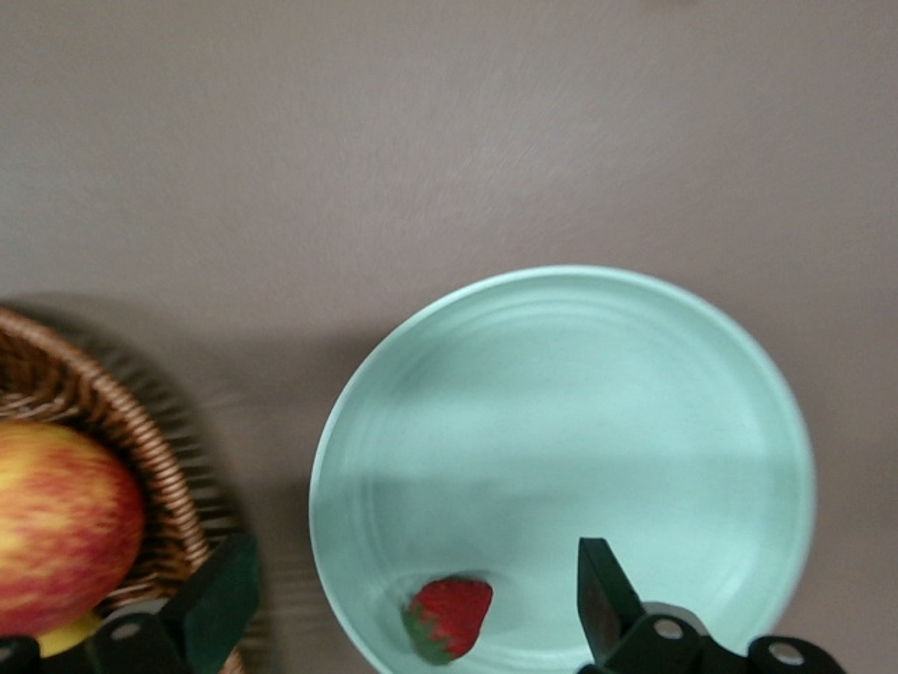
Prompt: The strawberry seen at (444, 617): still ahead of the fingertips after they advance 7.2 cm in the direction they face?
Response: nope

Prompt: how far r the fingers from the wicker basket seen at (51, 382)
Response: approx. 162 mm

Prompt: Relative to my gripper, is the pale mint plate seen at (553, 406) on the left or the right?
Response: right

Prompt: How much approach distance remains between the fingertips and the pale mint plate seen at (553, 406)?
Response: approx. 67 mm

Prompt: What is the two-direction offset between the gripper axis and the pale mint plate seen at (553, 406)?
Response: right by 52 mm and up by 30 mm

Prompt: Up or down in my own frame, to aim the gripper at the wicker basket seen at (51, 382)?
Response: up

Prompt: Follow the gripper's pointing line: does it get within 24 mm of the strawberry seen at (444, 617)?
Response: nope

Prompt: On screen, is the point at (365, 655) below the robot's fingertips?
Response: yep

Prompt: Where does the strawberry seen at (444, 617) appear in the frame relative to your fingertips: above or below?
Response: below

